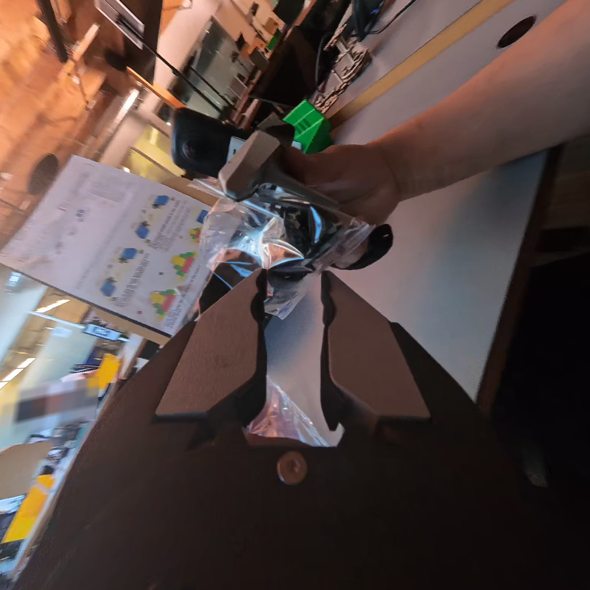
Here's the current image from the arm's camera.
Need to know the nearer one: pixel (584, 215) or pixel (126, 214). Pixel (126, 214).
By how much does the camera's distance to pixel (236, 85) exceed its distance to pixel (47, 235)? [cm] 423.0 centimeters.
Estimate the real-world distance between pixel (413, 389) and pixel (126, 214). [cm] 62.5 centimeters.
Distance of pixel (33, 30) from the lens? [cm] 353.9 centimeters.
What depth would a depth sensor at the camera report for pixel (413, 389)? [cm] 6.9 centimeters.
